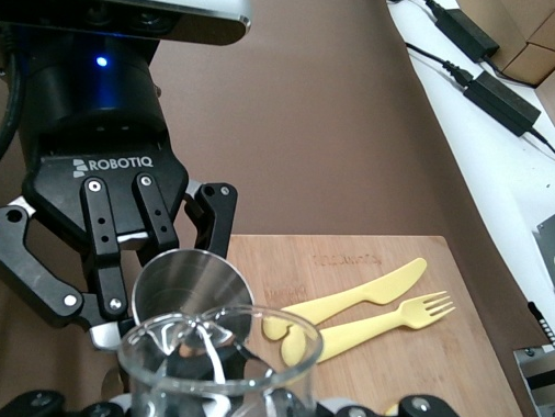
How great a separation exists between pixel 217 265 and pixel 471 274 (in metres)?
0.347

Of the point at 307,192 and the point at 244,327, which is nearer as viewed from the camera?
the point at 244,327

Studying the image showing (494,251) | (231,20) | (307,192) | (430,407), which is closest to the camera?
(430,407)

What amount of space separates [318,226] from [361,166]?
10.9 centimetres

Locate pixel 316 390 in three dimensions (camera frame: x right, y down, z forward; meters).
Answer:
(0.028, 0.130, 0.300)

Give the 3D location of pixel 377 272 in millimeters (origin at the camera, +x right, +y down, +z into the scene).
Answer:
(89, 57, 379)

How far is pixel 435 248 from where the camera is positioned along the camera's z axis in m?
0.421

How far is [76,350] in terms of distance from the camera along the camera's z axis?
279 millimetres

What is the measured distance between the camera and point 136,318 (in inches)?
6.30

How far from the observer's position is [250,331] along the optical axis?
0.509ft

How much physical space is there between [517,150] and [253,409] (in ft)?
2.070

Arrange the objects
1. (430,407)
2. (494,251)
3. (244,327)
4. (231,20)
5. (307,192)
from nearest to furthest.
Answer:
(430,407) → (244,327) → (231,20) → (307,192) → (494,251)

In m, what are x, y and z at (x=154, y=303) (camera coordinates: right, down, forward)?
(-0.051, 0.039, 0.172)

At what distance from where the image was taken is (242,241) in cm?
35.0

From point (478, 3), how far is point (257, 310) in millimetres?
846

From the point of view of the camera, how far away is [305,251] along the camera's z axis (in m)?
0.366

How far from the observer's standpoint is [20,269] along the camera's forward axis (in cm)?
17.2

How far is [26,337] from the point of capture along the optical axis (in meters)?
0.275

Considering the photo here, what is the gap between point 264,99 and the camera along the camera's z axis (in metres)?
0.487

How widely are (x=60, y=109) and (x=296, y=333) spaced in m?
0.146

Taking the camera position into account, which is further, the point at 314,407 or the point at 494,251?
the point at 494,251

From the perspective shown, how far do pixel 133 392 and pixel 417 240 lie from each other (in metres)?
0.354

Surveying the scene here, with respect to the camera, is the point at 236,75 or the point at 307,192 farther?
the point at 236,75
